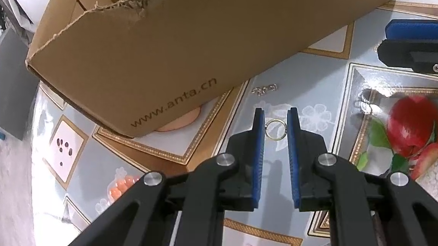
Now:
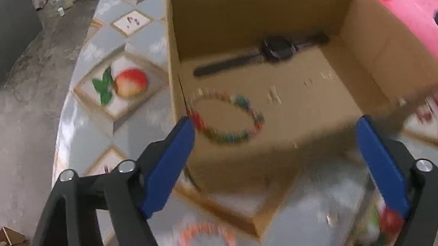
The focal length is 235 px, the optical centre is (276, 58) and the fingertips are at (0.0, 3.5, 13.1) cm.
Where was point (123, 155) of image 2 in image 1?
[70, 122]
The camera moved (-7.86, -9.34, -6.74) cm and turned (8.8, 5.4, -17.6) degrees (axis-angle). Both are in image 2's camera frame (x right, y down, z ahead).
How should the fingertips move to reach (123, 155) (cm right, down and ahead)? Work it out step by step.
In image 1: (70, 122)
Lens distortion: too large to triangulate
Depth by eye ≈ 21.4 cm
Right of the camera ≈ -17.9 cm
Down from the camera ≈ 11.4 cm
Offset = (right, down, depth) - fingertips = (-17.9, 11.4, 21.4) - (0.0, 3.5, 13.1) = (-17.9, 7.9, 8.3) cm
Would the fingertips close on that exact spot? no
